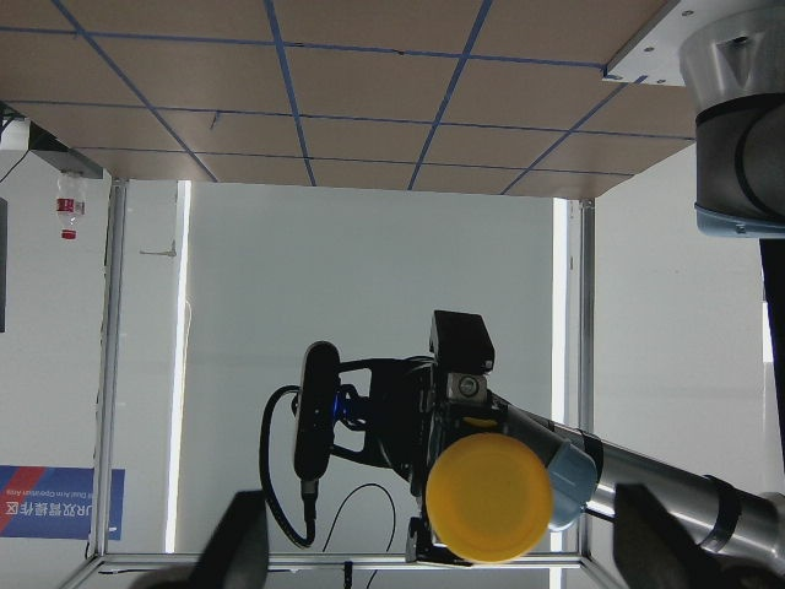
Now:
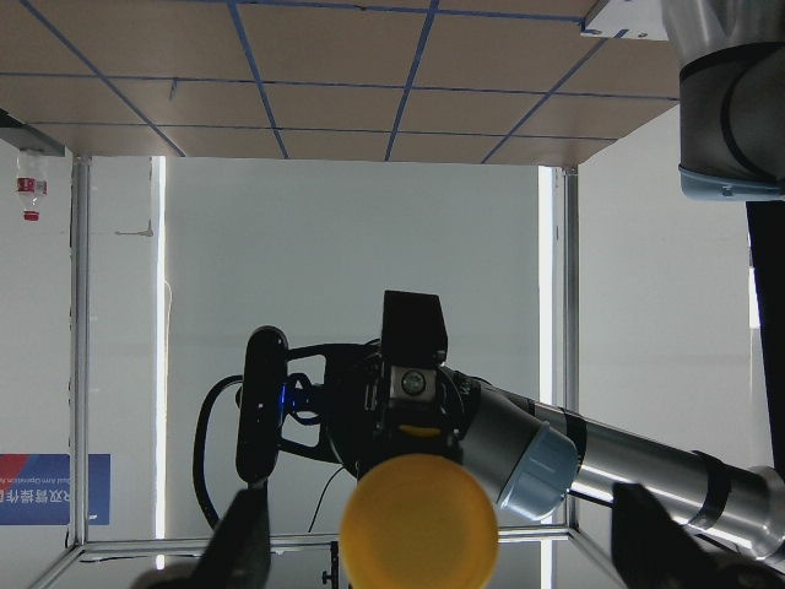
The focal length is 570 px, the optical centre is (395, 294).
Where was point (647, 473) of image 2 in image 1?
[659, 493]
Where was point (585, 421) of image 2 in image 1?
[602, 443]
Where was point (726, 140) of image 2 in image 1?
[740, 182]
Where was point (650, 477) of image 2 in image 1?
[663, 498]
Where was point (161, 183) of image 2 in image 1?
[186, 206]
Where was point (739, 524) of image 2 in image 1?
[748, 547]
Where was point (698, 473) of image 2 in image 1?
[709, 495]
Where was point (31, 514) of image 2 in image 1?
[43, 527]
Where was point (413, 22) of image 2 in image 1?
[446, 66]
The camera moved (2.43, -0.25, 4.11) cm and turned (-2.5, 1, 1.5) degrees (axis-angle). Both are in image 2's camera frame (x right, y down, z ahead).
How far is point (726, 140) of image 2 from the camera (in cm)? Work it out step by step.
Match in image 1: (740, 182)
Lens distortion: small
Corrected for the turn = (740, 182) rotated by (2.5, -1, -1.5) degrees = (727, 148)
Disparity in y = 148 − 140 = 8 px, too small to triangulate
Depth by eye ≈ 54.4 cm
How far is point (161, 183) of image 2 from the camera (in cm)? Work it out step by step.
Match in image 1: (186, 206)
Lens distortion: small
Corrected for the turn = (186, 206) rotated by (2.5, -1, -1.5) degrees = (170, 185)
Disparity in x = 170 − 161 = 9 px, too small to triangulate
Depth by eye ≈ 244.1 cm
